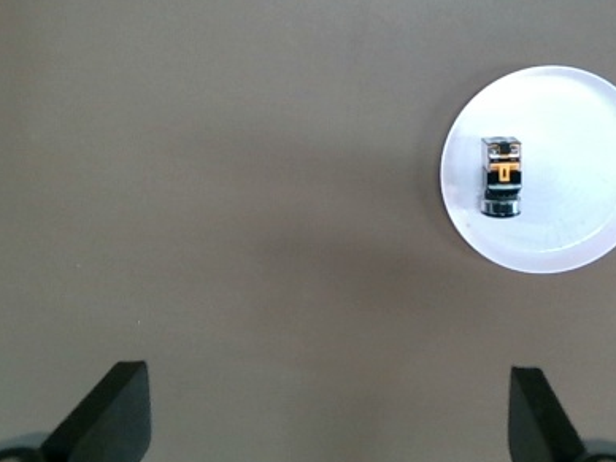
Query: Estimate depth: the white plate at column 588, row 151.
Result: Close to 0.547 meters.
Query: With depth held fixed, what translation aligns the gripper with the white plate?
Result: 0.204 meters to the right and 0.021 meters up, roughly.
